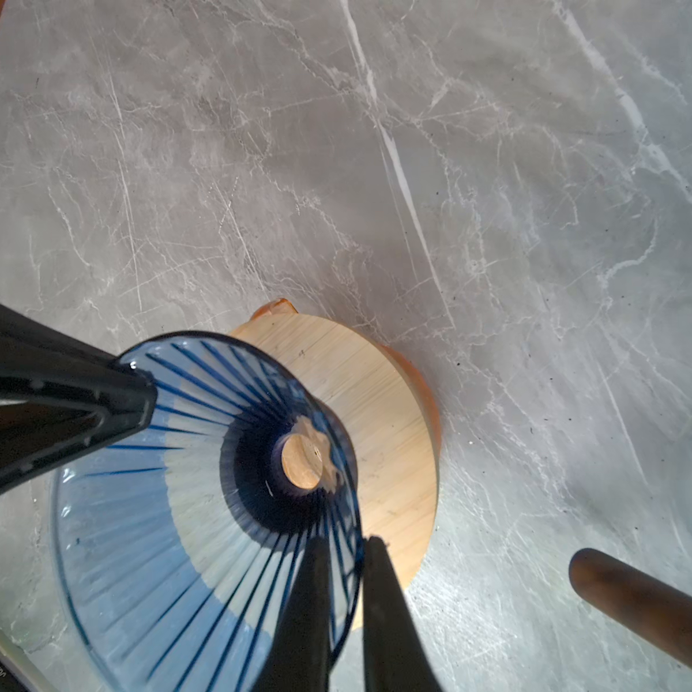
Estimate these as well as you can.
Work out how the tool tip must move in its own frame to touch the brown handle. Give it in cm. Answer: Right: 11.5 cm, down: 5.7 cm and forward: 1.5 cm
